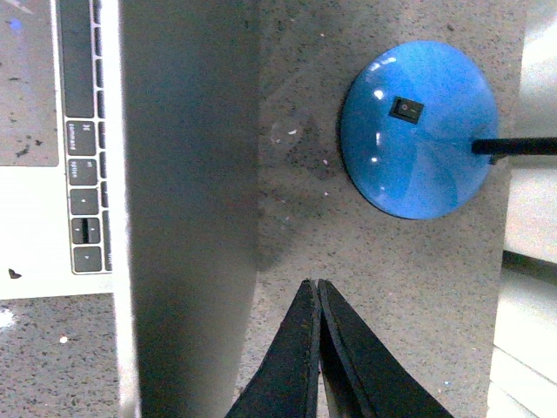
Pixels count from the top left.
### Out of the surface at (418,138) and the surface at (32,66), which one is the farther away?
the surface at (418,138)

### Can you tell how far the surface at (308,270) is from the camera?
~27.3 cm

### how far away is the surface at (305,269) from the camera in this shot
~27.2 cm

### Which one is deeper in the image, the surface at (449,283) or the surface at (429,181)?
the surface at (449,283)

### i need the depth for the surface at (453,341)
~31.7 cm

